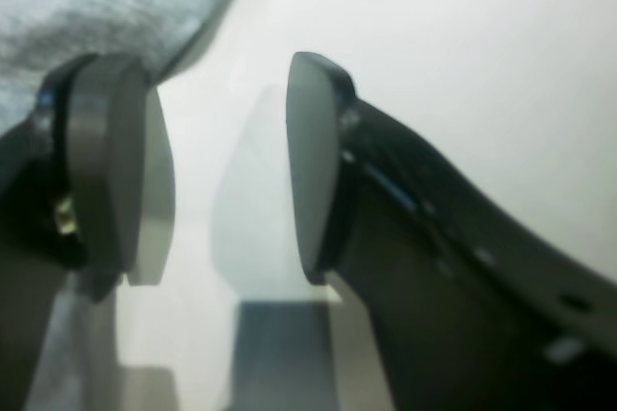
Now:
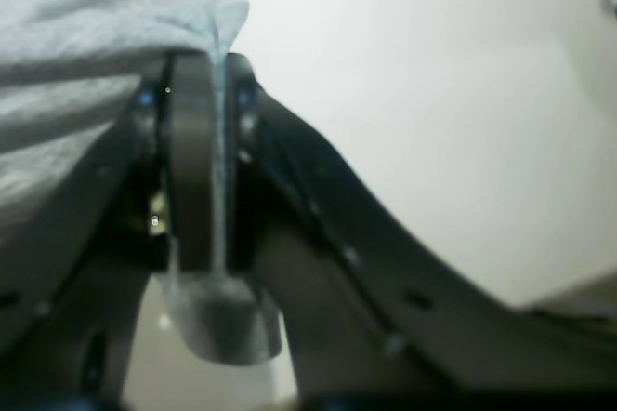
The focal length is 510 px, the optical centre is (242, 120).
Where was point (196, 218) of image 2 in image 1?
on the gripper
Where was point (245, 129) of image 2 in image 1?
on the gripper
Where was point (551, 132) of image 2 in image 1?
out of view
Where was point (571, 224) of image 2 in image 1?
out of view
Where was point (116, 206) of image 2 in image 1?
on the gripper
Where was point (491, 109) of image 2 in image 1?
out of view
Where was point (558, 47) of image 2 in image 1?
out of view
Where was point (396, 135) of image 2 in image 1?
out of view
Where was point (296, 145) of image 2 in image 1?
on the gripper
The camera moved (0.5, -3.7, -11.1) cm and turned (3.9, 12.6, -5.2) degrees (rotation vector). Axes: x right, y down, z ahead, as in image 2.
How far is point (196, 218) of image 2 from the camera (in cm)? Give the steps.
In image 1: it moves with the camera, so can't triangulate
Depth by eye ≈ 9.4 cm
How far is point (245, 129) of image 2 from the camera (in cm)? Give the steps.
In image 1: it moves with the camera, so can't triangulate
Depth by eye ≈ 9.2 cm
